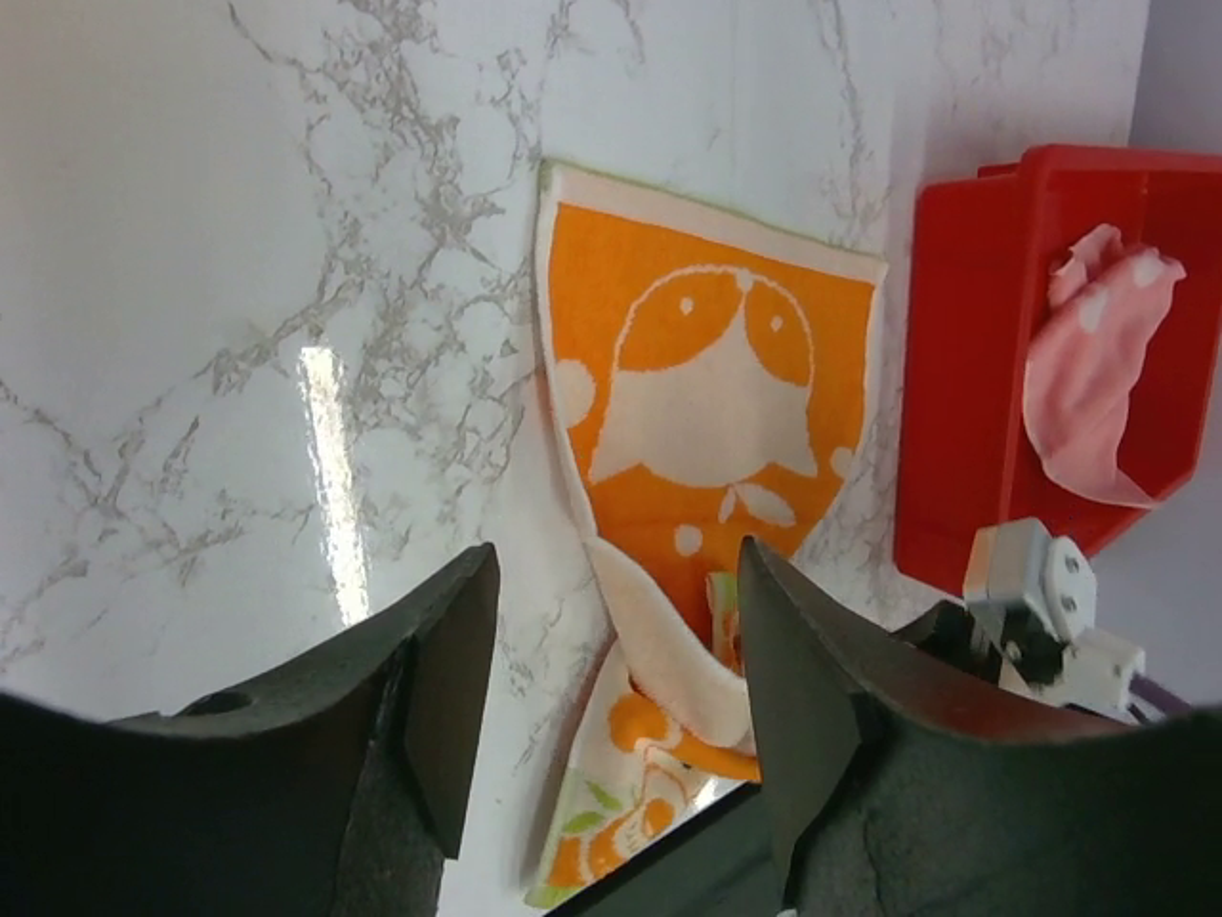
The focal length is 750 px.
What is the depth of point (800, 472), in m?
0.433
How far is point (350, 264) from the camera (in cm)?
25.0
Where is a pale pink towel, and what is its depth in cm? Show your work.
Location: (1110, 295)
Opposite edges: (1083, 496), (1116, 230)
Size in pixels = √((1116 - 1083)² + (496 - 230)²) = 268 px
Real size ≈ 23.3 cm
Distance from the camera = focal length × real size / size in pixels = 750 × 23.3 / 268 = 65.2 cm
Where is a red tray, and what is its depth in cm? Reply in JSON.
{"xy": [995, 228], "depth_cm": 41.3}
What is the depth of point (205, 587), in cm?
24.1
